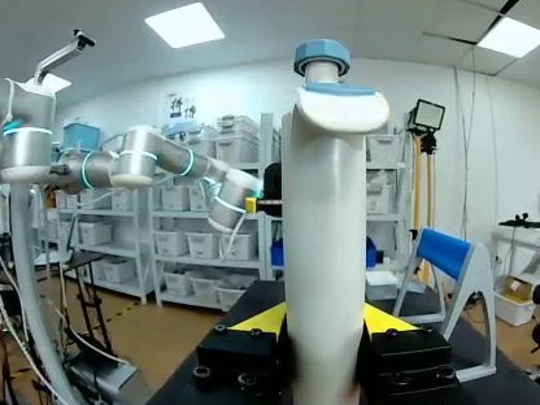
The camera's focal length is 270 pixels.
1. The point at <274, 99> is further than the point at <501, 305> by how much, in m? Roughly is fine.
1.2 m.
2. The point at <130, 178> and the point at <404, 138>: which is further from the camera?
The point at <404, 138>.
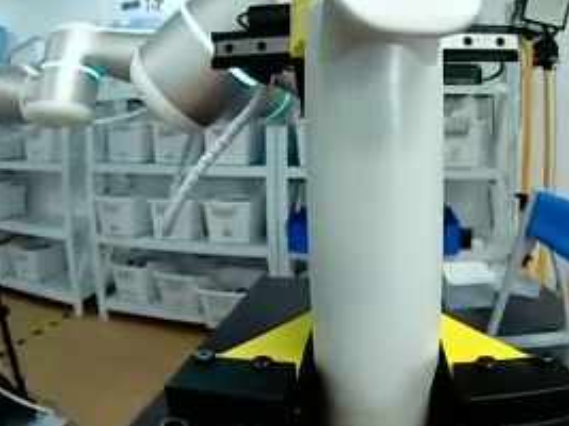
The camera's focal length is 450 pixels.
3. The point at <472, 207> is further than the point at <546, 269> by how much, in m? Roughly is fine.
0.4 m.
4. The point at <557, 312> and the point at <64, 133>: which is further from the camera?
The point at <64, 133>.
